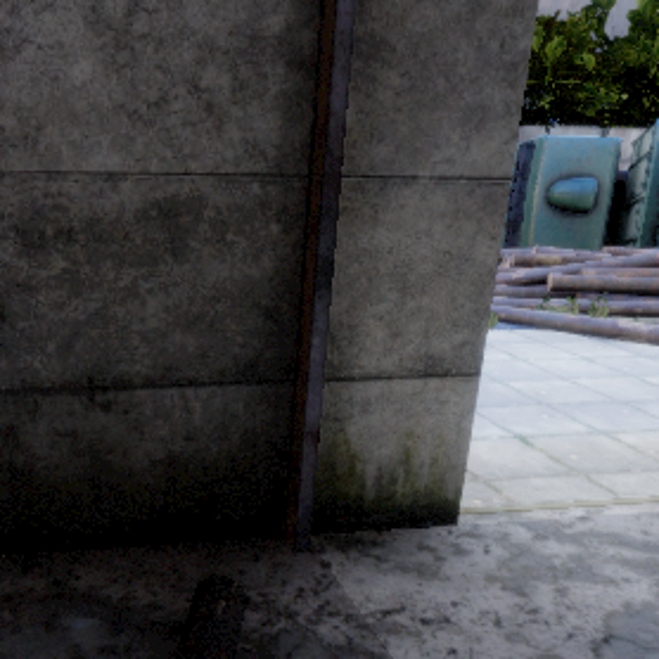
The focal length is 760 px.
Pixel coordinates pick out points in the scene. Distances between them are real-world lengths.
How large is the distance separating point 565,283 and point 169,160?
12.8 metres

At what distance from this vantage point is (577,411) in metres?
9.54

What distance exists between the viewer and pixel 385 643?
4317 mm

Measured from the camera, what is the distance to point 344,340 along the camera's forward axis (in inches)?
208

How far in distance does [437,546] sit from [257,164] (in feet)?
9.68

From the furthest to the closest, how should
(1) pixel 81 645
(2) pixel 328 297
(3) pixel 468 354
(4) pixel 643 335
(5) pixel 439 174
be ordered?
(4) pixel 643 335 → (3) pixel 468 354 → (5) pixel 439 174 → (2) pixel 328 297 → (1) pixel 81 645

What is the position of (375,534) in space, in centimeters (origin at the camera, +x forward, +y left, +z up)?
(566, -32, -153)

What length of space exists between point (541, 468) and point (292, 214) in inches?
158

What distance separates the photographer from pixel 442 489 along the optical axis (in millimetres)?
5836

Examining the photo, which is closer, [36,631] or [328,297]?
[36,631]

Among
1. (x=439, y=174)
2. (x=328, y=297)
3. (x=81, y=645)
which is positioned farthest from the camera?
(x=439, y=174)

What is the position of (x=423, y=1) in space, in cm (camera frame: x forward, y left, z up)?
(498, -49, 191)

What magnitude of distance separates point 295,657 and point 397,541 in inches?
65.9

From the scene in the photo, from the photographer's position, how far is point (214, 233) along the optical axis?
15.8ft

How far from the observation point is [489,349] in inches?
490

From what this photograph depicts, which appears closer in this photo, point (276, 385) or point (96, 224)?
point (96, 224)

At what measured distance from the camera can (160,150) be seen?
458cm

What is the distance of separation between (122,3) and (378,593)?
3837 mm

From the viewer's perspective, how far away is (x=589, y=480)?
7.42m

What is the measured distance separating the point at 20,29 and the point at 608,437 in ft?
23.0

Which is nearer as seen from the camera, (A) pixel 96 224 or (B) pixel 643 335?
(A) pixel 96 224

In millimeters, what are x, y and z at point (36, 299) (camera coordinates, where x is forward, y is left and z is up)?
(4481, 1805, 187)

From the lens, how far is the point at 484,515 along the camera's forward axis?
20.3 ft
